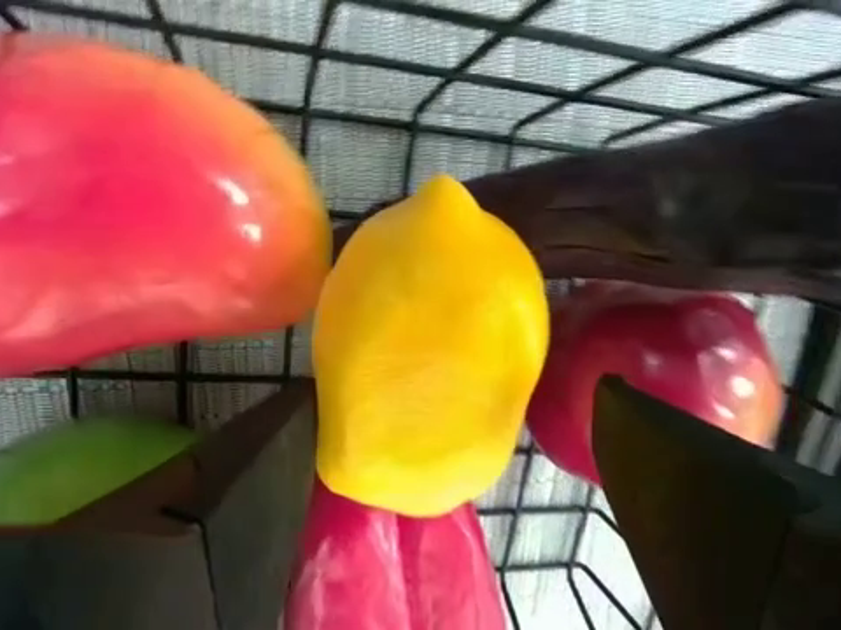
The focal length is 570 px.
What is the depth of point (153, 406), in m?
0.159
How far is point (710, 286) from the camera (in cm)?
10.4
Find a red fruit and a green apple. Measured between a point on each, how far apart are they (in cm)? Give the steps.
Red fruit: pixel (91, 219), depth ≈ 9.1 cm
Green apple: pixel (72, 462), depth ≈ 11.6 cm
Offset in the image plane ≈ 4.9 cm
Depth offset = 11.6 − 9.1 = 2.5 cm
Total distance = √(offset in the image plane² + depth offset²) = √(4.9² + 2.5²) = 5.5 cm
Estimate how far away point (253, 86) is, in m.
0.141
